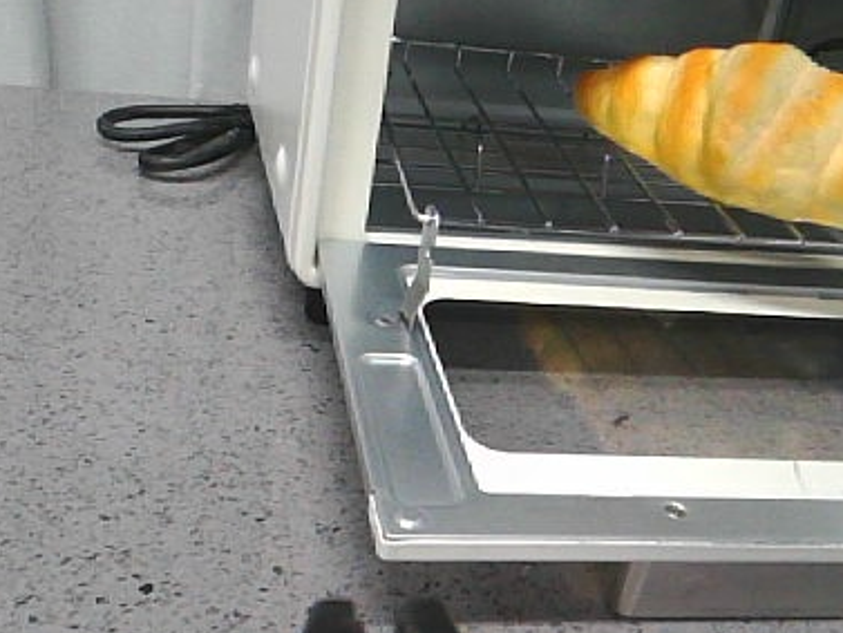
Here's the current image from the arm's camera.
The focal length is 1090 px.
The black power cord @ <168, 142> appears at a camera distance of 56.6 cm.
